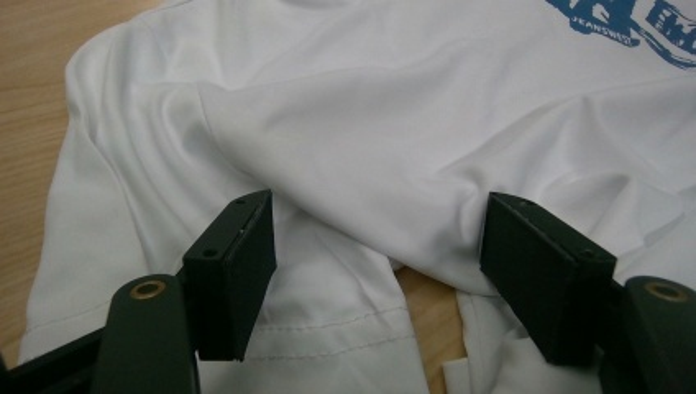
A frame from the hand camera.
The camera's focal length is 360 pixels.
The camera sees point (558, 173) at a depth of 11.2 centimetres.
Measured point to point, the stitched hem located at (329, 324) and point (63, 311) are 6.2 centimetres apart.
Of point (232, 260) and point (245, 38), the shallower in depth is point (232, 260).
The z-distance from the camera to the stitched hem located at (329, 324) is 8.4 centimetres.
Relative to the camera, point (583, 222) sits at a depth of 10.2 centimetres.
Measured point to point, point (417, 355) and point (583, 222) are 6.2 centimetres apart.
